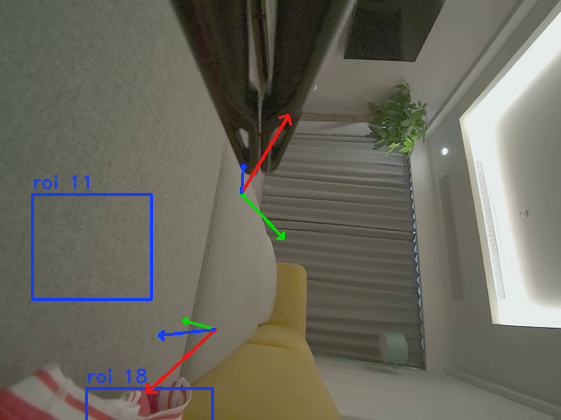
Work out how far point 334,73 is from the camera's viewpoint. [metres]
I'd say 3.11 m.
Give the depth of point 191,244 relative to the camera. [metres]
Point 191,244 sits about 0.33 m away.
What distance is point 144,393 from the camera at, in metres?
Roughly 0.20 m from the viewpoint.
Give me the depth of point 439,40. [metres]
Approximately 2.66 m.
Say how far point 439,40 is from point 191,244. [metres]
3.28 m
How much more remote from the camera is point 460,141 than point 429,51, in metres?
by 0.70 m
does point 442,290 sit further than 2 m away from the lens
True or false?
True.
